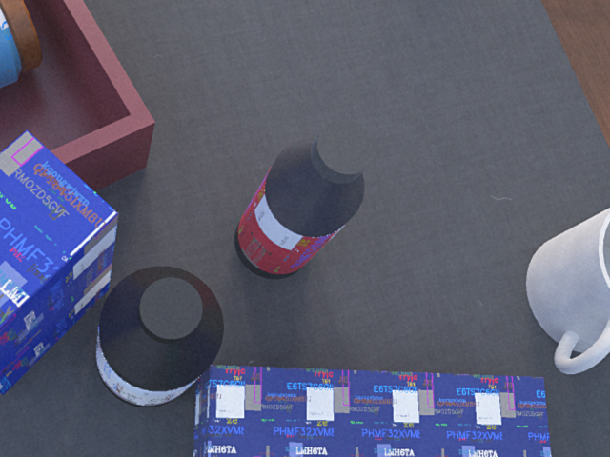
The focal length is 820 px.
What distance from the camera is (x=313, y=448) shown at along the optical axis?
0.475 m

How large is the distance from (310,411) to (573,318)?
0.207m

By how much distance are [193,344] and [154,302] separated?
0.120ft

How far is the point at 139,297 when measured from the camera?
409 millimetres

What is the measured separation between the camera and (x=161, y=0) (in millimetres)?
610

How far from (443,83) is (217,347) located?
0.320 meters

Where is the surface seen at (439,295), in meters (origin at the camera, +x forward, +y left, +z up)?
(0.595, -0.097, -0.048)

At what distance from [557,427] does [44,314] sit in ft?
1.205

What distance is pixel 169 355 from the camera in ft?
1.336

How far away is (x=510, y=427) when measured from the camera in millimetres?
509

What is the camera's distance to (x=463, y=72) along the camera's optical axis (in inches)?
25.91

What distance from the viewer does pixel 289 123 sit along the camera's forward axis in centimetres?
60.6

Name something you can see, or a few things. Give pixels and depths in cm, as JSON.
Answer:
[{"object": "box", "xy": [7, 261], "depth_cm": 36.6}, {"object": "mug", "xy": [586, 289], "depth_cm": 54.6}, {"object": "bottle", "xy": [157, 335], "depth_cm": 38.4}]

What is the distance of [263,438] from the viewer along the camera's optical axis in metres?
0.469

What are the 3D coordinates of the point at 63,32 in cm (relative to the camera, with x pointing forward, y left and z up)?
(54.7, 16.3, 13.2)
